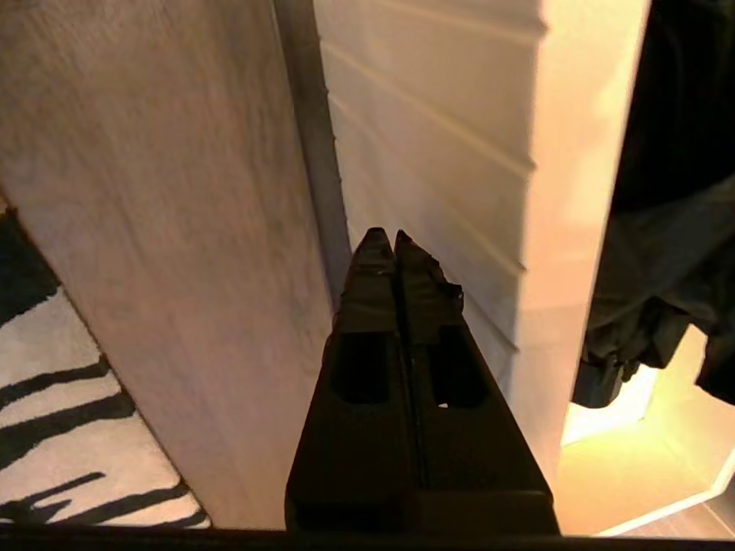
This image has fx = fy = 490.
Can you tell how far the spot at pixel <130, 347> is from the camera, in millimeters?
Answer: Estimated at 547mm.
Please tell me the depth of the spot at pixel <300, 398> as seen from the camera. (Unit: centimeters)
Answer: It's roughly 69.9cm from the lens.
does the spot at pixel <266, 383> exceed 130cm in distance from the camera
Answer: no
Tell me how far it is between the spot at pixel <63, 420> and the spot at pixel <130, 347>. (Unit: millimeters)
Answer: Around 126mm.
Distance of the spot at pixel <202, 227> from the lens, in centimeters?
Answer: It's 51.8cm away.
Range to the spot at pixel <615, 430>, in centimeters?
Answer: About 40.9cm from the camera.
